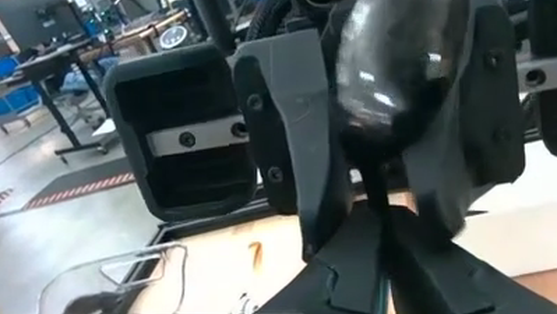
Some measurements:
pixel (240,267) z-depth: 0.58 m
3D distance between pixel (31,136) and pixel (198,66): 6.05 m
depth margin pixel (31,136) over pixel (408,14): 5.46 m
